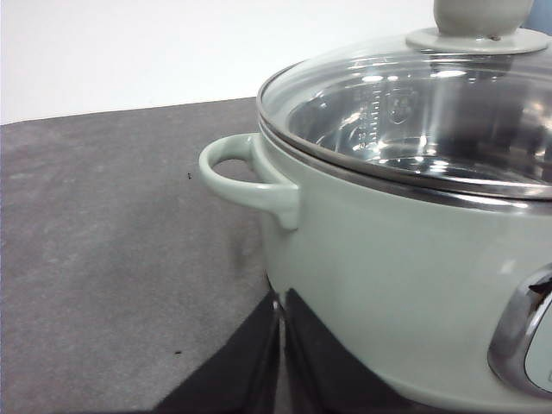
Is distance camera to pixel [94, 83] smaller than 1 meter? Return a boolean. true
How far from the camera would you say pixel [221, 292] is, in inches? 11.8 inches
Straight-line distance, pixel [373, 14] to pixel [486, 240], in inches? 26.0 inches
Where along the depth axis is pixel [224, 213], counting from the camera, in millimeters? 394 millimeters
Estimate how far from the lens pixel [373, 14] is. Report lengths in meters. 0.692 meters
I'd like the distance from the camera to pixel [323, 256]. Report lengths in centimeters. 18.4 centimeters
